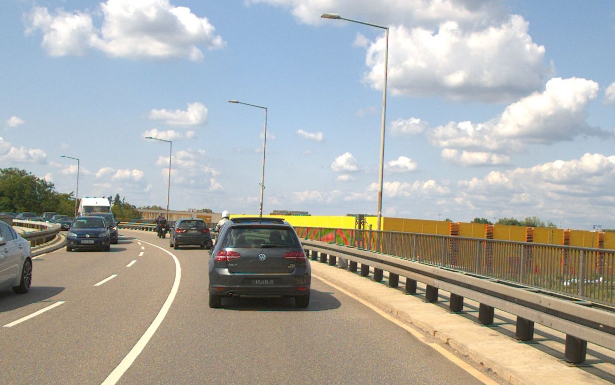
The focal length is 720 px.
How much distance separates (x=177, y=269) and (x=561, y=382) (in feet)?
49.4

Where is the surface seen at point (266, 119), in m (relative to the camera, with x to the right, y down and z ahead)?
(-2.76, -4.64, 48.08)

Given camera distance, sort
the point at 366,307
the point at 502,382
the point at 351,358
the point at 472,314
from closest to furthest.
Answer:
the point at 502,382, the point at 351,358, the point at 472,314, the point at 366,307

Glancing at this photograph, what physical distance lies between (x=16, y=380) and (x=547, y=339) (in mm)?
5958

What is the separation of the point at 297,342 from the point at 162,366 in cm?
196

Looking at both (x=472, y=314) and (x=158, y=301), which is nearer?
(x=472, y=314)

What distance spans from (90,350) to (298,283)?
3946 millimetres

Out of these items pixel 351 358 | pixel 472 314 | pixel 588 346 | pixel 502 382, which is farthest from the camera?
pixel 472 314

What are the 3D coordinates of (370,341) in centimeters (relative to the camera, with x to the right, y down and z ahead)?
(78, 177, 888)

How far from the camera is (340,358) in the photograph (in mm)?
7776

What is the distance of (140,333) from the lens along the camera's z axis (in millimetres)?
9207

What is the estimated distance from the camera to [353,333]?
31.5ft

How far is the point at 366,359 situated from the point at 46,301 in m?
7.22

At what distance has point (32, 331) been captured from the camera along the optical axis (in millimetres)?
9451

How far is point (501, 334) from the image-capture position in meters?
8.94

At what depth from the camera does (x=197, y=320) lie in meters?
10.5

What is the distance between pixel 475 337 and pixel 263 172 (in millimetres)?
39550

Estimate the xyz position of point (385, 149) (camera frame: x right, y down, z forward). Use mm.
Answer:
(3006, -1564, 27688)

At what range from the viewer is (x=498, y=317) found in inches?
412

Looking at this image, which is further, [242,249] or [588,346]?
[242,249]

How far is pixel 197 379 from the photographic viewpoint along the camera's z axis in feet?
22.2

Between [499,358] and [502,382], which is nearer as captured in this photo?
[502,382]

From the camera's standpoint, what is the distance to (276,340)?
887 cm
